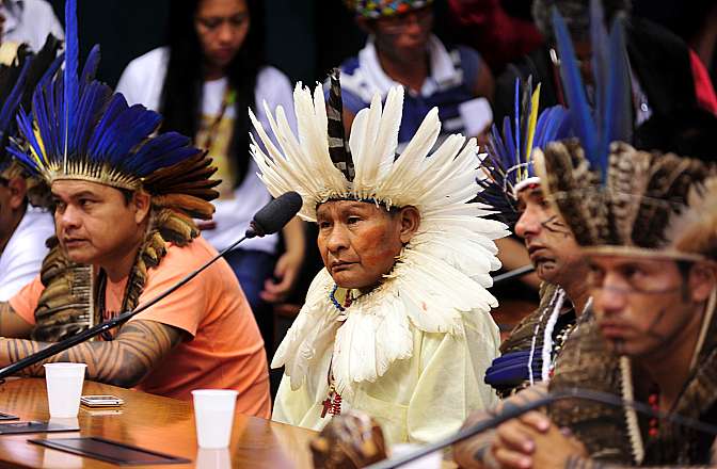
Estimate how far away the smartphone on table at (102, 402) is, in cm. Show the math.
Opposite edges: (80, 401), (124, 401)
Actual size ≈ 11.2 cm
Size in pixels = 124 - 80 = 44 px
Focal length ≈ 2650 px
Distance from the camera = focal length · actual size / size in pixels = 2650 · 11.2 / 44 = 674.5 cm
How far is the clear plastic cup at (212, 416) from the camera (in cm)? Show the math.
Opposite edges: (214, 389), (214, 449)
Actual size ≈ 12.8 cm
Size in pixels = 449 - 389 = 60 px
Distance from the camera = focal length · actual size / size in pixels = 2650 · 12.8 / 60 = 565.3 cm
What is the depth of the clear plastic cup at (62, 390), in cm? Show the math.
Opposite edges: (65, 362), (65, 418)
Actual size ≈ 13.5 cm
Size in pixels = 418 - 362 = 56 px
Distance from the camera = focal length · actual size / size in pixels = 2650 · 13.5 / 56 = 638.8 cm
